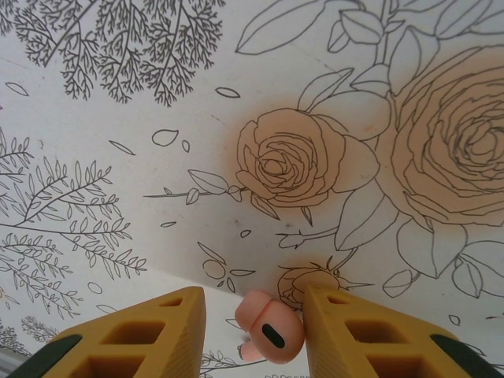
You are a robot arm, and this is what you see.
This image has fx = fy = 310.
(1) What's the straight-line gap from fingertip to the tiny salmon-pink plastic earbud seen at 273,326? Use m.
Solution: about 0.009 m
